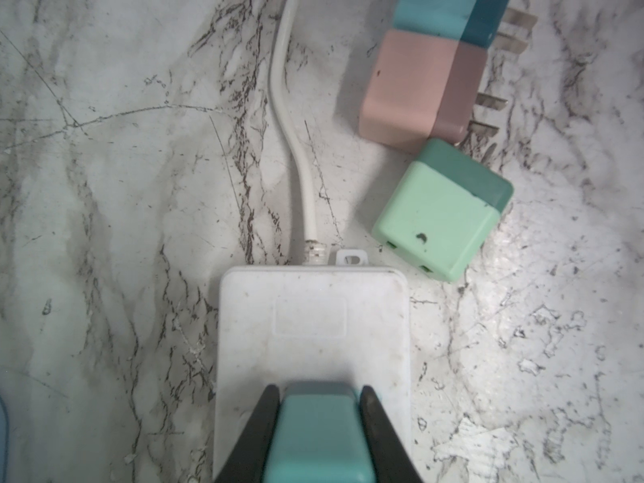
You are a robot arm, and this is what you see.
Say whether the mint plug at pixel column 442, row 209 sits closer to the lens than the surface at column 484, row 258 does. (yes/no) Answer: Yes.
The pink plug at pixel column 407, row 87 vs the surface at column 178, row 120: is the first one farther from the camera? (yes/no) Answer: No.
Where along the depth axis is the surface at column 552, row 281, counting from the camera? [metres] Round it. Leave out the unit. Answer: 0.12
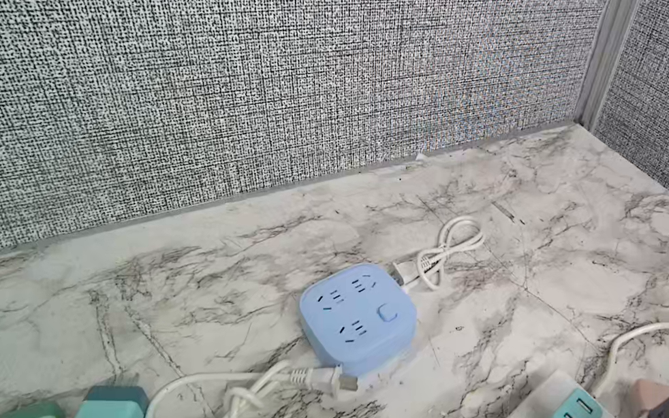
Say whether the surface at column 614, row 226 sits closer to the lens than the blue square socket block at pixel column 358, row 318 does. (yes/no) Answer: No.
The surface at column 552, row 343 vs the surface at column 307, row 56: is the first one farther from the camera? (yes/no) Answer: No.
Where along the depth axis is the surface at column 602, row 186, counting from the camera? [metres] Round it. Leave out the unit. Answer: 0.62
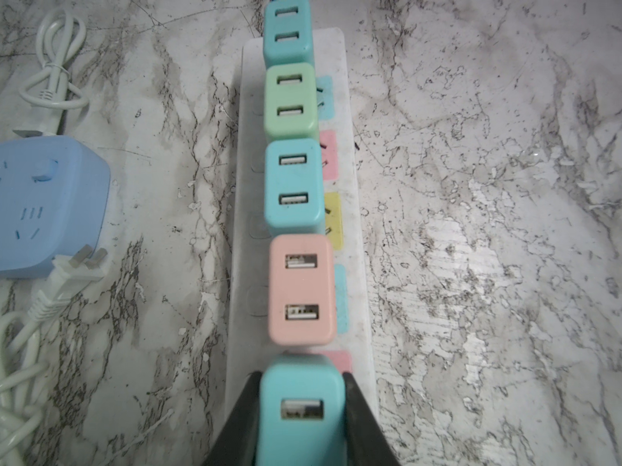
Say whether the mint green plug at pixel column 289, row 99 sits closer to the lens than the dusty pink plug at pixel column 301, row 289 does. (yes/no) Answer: No.
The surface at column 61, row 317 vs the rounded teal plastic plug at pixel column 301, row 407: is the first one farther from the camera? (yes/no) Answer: Yes.
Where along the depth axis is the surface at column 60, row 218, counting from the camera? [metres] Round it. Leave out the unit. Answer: 0.16
